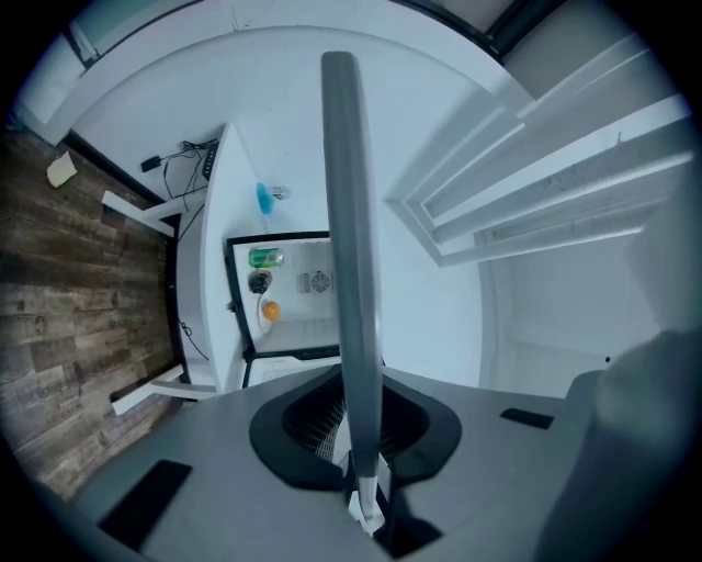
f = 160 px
lens-to-pixel (283,305) distance: 0.686 meters
farther from camera (the shelf at (307,312) vs pixel (313,236)): The shelf at (307,312)
farthest of the fridge at (291,295) and pixel (335,361): The fridge at (291,295)
line length the fridge at (291,295) to the shelf at (307,312): 0.104 meters
pixel (303,235) camera range: 0.469 meters
pixel (229,302) to pixel (335,361) straight line: 0.385 meters
pixel (229,302) depth from viewpoint: 0.447 meters
